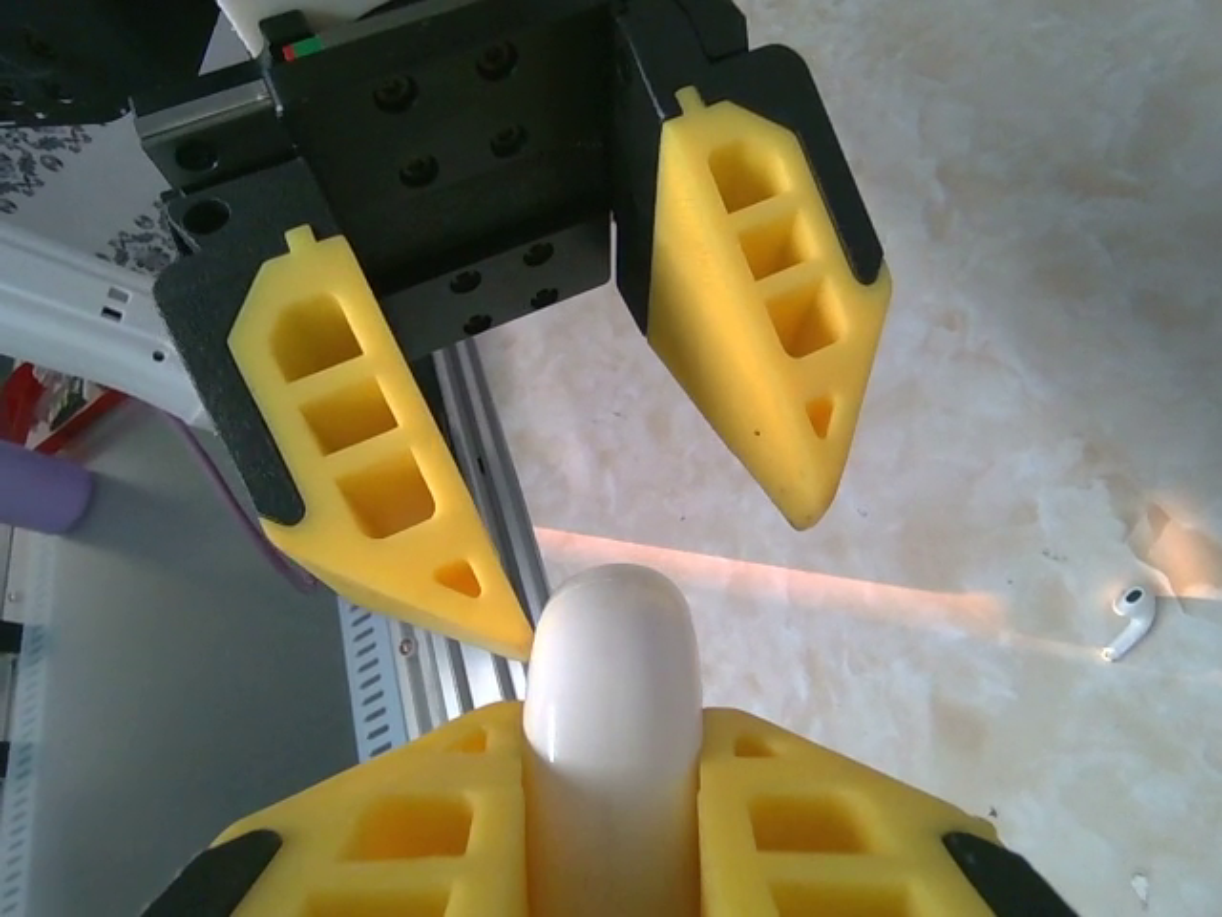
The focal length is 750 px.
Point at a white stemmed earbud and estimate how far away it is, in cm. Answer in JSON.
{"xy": [1135, 602], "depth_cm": 30.5}
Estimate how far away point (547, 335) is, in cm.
51.5
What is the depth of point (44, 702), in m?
0.641
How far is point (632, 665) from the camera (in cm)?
8.1
